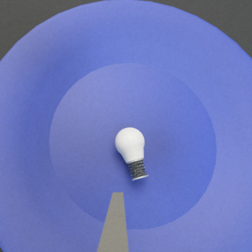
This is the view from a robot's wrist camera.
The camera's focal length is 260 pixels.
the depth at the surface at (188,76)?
9.5 inches
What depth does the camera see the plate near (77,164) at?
8.2 inches
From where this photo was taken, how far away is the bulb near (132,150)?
7.7 inches
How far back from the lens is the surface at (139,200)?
8.2 inches
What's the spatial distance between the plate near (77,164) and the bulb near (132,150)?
1.8 inches
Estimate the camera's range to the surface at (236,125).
9.1 inches
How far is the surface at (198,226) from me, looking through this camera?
8.1 inches
